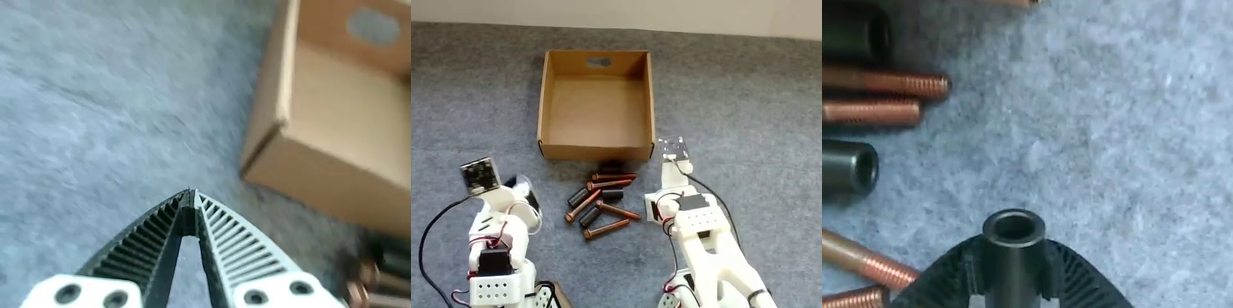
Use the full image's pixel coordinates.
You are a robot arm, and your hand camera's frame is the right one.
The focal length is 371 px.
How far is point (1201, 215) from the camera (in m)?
0.137
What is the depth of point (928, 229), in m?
0.143
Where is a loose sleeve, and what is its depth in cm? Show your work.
Location: (833, 165)
Edges: (831, 193), (833, 140)
Apparent span = √((833 − 831)² + (193 − 140)²) = 53 px
Real span ≈ 1.9 cm
Depth = focal length × real span ÷ apparent span = 371 × 1.9 ÷ 53 = 13.3 cm
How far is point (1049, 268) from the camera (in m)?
0.110
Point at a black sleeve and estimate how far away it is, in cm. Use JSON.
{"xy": [1013, 273], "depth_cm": 10.7}
